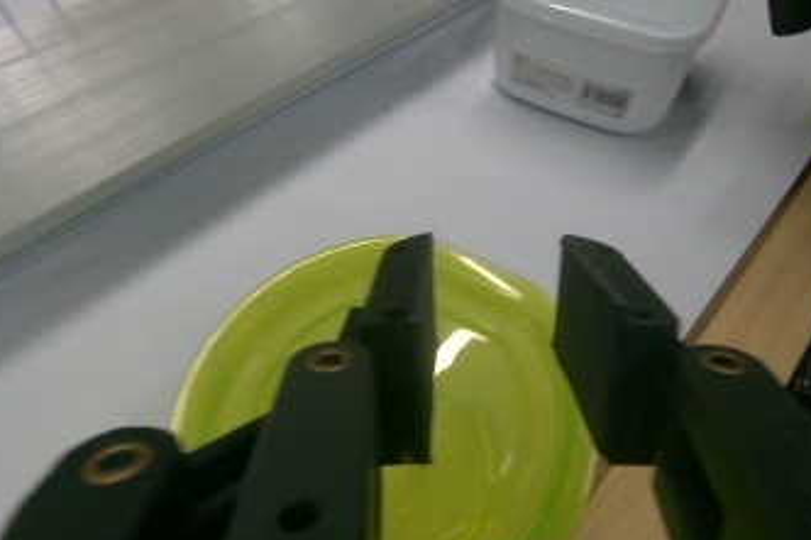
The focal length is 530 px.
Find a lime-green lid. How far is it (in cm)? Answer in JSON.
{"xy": [482, 414], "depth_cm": 17.8}
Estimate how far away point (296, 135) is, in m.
0.287
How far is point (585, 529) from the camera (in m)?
0.191
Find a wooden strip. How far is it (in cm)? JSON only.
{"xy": [751, 257], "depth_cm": 26.6}
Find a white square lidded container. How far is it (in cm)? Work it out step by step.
Location: (609, 57)
Edge pixels: (497, 67), (687, 67)
Size in pixels = 687 - 497 = 190 px
Real size ≈ 10.0 cm
Distance = focal length * real size / size in pixels = 530 * 10.0 / 190 = 27.9 cm
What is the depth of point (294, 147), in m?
0.281
